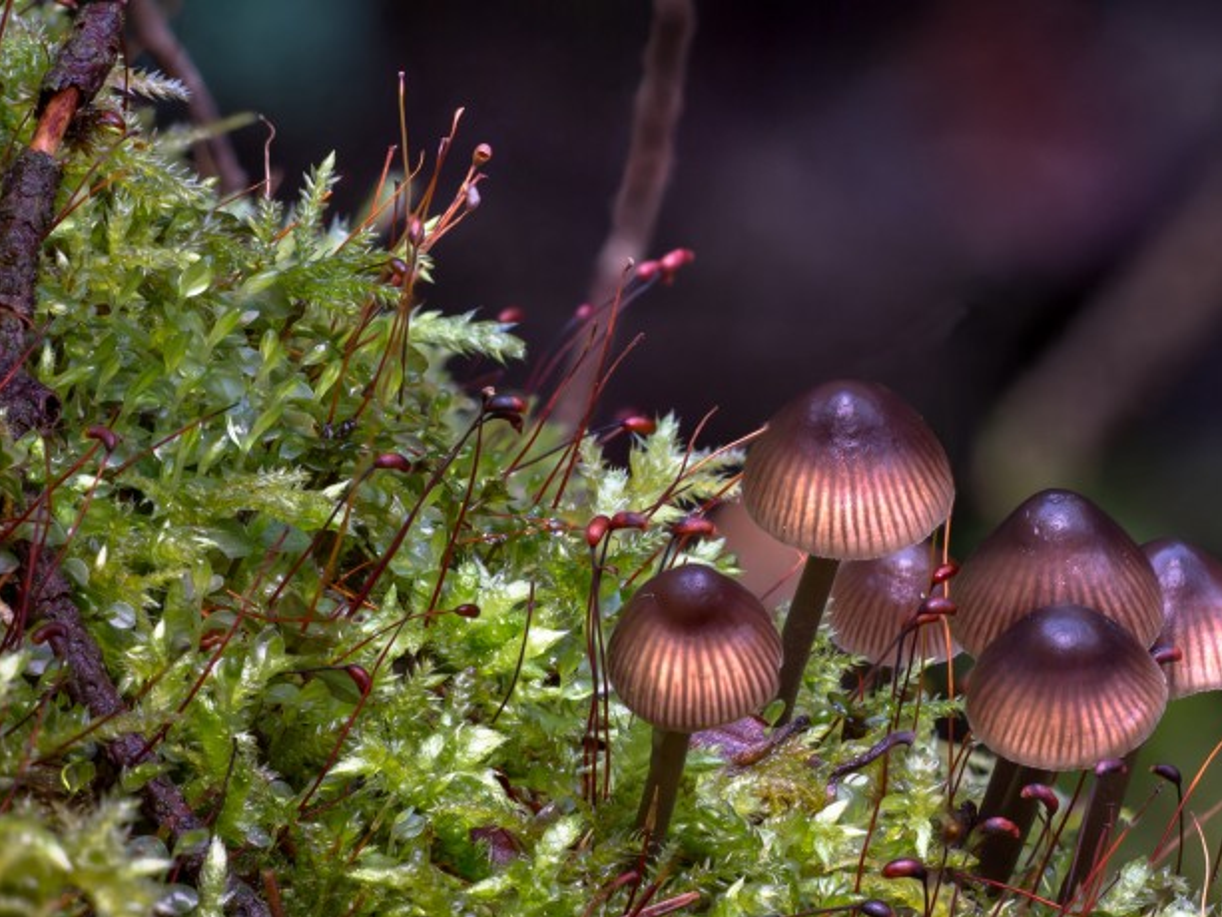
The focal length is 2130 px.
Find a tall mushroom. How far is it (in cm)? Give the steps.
Position in the image: (1027, 585)
Endpoints: (983, 872), (1075, 493)
Apparent size = √((1075 − 983)² + (872 − 493)²) = 390 px
True size ≈ 1.9 cm
Distance from the camera = focal length × true size / apparent size = 2130 × 1.9 / 390 = 10.4 cm
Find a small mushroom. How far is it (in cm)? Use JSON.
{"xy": [1191, 660], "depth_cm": 10.6}
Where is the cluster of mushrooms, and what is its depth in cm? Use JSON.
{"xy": [1001, 609], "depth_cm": 10.3}
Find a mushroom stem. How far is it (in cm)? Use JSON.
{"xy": [804, 624], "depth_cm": 10.8}
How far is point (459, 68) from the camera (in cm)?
20.9
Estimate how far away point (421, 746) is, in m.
0.096
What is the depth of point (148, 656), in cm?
9.3
